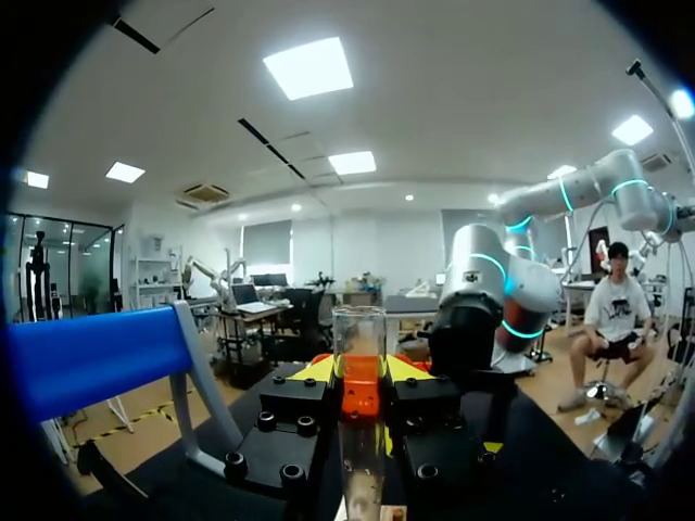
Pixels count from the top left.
Could you tell me how far apart point column 361, row 147 and point column 430, row 162 really are?
(A) 3.6 feet
(B) 5.5 feet
-> (A) 3.6 feet
From where the camera is, is point column 361, row 147 the more distant one compared to point column 230, row 140?
(A) Yes
(B) No
-> (A) Yes
Checking: how far is point column 373, row 286 from my camera right now?
(A) 28.8 feet
(B) 13.2 feet
(C) 6.0 feet
-> (B) 13.2 feet
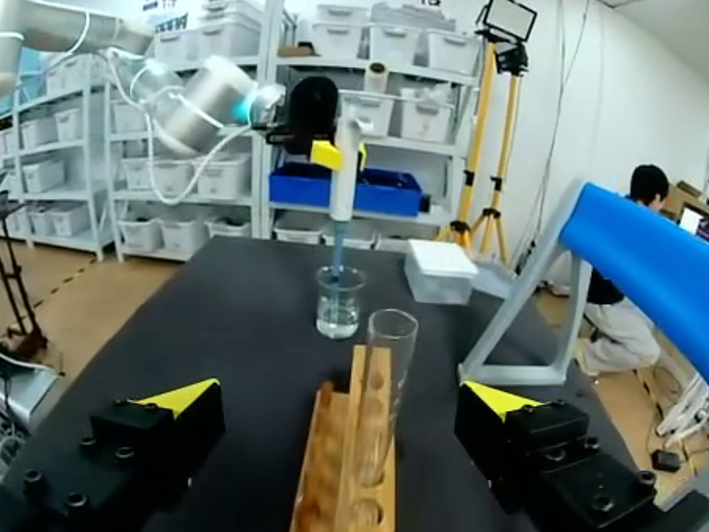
Could you tell me how far apart point column 436, row 162 and the tube at column 383, row 374 really are?
(A) 7.6 feet
(B) 11.8 feet
(C) 18.2 feet
(D) 28.1 feet
-> (A) 7.6 feet
From where the camera is, is point column 414, row 526 the more distant one compared to the tube at column 383, row 374?
(A) Yes
(B) No
-> (A) Yes
Checking: how far is point column 436, row 162 from my camera right now?
(A) 14.1 feet
(B) 7.4 feet
(C) 2.0 feet
(D) 3.9 feet
-> (B) 7.4 feet
